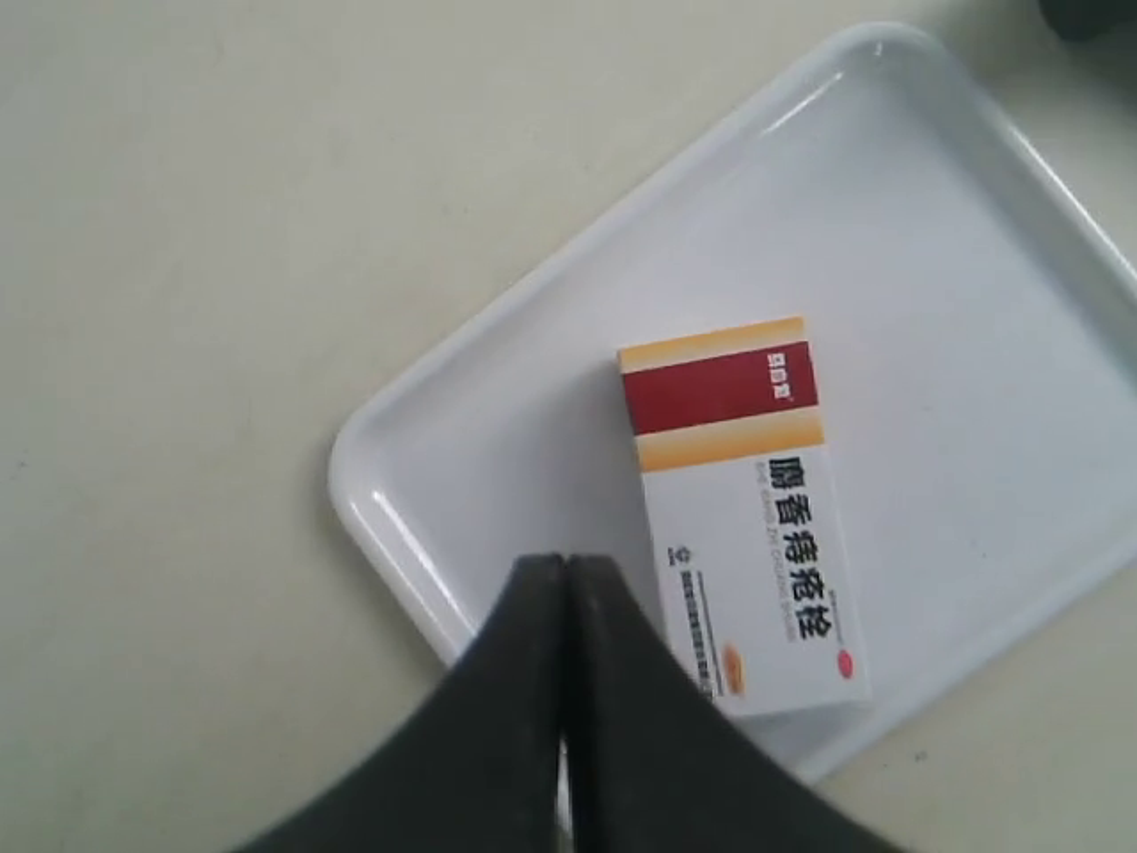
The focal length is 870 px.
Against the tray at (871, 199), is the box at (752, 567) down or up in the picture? Down
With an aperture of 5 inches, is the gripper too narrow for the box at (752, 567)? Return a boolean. False
